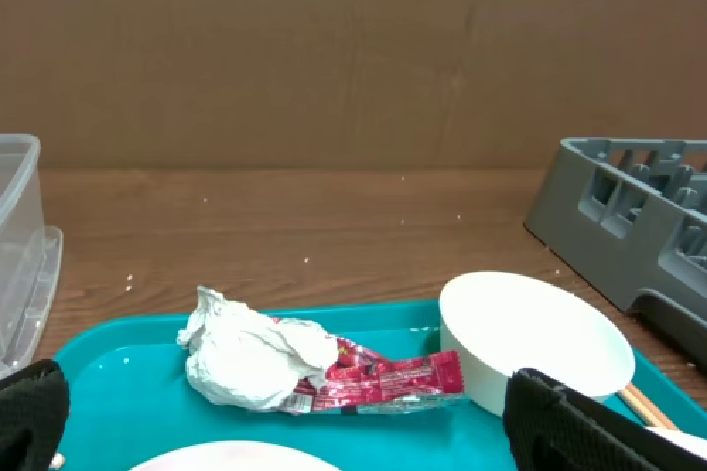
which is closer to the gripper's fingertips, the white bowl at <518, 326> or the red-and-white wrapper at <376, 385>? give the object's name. red-and-white wrapper
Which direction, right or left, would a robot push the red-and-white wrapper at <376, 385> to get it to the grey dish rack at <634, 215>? right
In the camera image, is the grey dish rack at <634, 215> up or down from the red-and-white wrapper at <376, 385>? up
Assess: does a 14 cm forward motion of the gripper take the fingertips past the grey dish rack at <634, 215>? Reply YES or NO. NO
